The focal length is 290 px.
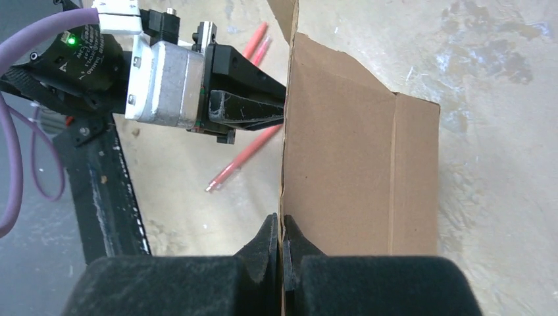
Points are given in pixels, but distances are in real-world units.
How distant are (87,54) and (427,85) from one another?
0.336 meters

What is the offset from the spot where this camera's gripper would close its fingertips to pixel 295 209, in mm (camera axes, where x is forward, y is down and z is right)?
(7, -10, 8)

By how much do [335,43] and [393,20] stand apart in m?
0.077

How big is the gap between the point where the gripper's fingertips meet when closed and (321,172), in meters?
0.042

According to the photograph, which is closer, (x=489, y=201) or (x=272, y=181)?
(x=489, y=201)

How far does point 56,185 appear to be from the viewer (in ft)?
1.598

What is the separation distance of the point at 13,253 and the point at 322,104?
620 mm

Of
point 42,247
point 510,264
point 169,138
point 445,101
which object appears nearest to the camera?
point 510,264

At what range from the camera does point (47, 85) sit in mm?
200

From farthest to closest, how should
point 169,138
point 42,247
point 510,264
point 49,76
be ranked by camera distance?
point 42,247, point 169,138, point 510,264, point 49,76

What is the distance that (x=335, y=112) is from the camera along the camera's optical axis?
0.172 metres

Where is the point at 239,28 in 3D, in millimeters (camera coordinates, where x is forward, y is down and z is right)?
(434, -202, -67)

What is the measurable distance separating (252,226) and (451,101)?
0.930 feet

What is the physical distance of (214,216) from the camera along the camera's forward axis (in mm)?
393

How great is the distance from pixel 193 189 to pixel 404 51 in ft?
1.099

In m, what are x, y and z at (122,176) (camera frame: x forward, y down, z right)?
(0.452, 0.025, -0.257)

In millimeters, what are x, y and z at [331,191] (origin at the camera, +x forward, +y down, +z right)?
(166, 17, 28)

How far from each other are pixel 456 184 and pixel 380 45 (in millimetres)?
193

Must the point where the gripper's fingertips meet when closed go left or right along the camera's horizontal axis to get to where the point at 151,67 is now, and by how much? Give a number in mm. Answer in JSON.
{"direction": "left", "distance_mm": 64}

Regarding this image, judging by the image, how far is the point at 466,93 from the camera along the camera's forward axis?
0.322 m

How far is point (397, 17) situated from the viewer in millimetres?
362

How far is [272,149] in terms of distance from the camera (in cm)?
38.3

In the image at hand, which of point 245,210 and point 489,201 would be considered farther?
point 245,210

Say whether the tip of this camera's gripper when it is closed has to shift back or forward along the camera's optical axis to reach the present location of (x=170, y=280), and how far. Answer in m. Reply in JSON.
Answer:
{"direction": "back", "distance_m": 0.113}

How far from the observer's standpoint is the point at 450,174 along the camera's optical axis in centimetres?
31.3

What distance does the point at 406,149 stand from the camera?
195 millimetres

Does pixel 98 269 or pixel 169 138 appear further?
pixel 169 138
